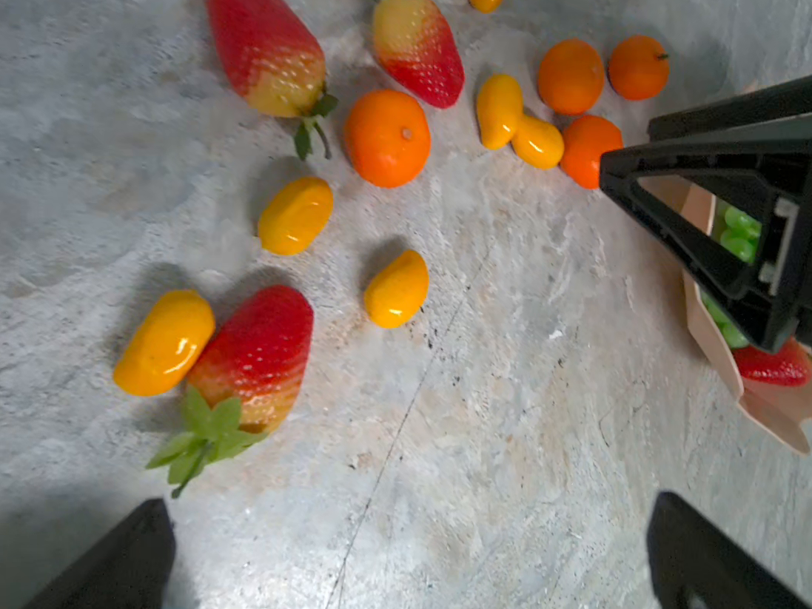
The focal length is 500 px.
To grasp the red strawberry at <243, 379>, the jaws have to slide left.
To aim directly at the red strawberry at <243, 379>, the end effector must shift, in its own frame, down.
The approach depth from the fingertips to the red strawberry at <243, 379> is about 7.7 cm.
